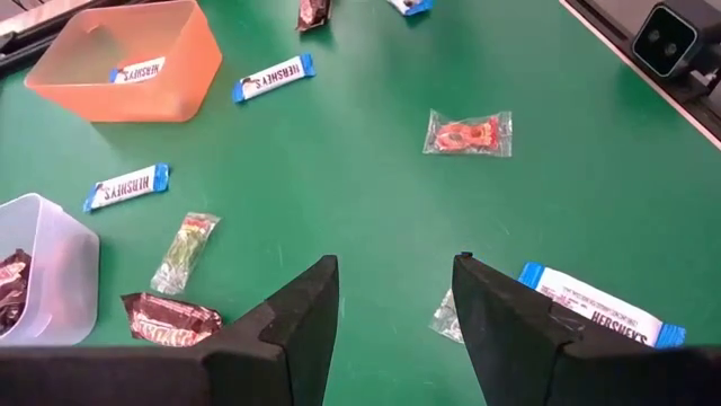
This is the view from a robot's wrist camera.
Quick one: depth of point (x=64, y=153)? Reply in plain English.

16.8 in, roughly.

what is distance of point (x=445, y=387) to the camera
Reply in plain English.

That's 9.3 in.

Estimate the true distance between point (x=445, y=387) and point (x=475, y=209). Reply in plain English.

Around 5.2 in.

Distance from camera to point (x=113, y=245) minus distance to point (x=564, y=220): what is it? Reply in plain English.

3.2 in more distance.

